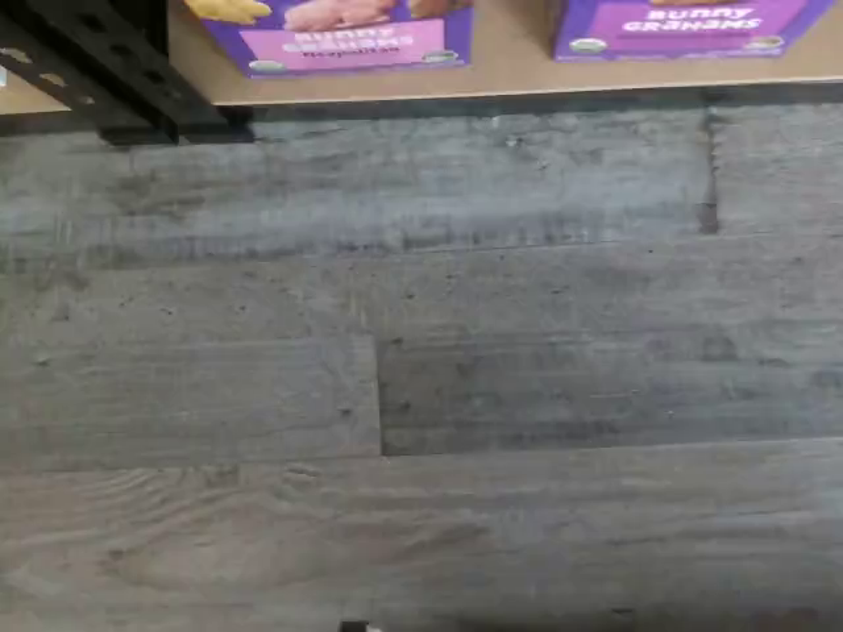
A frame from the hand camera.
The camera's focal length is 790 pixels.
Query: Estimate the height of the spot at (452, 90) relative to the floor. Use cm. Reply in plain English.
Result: Its height is 6.7 centimeters.
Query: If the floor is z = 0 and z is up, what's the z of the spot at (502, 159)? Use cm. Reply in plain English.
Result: Its height is 0.0 centimeters.
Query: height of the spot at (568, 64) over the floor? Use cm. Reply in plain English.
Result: Its height is 6.9 centimeters.
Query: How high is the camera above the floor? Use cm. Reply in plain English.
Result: It's 55.3 centimeters up.
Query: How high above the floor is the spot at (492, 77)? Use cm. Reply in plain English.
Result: It's 6.8 centimeters up.
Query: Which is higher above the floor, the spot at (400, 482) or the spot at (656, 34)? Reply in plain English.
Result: The spot at (656, 34) is higher.
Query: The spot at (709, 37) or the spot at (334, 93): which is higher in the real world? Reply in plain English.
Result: It's the spot at (709, 37).
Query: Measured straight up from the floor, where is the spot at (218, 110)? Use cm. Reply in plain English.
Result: It's 5.3 centimeters up.
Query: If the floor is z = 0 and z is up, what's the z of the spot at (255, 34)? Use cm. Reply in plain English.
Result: Its height is 15.0 centimeters.
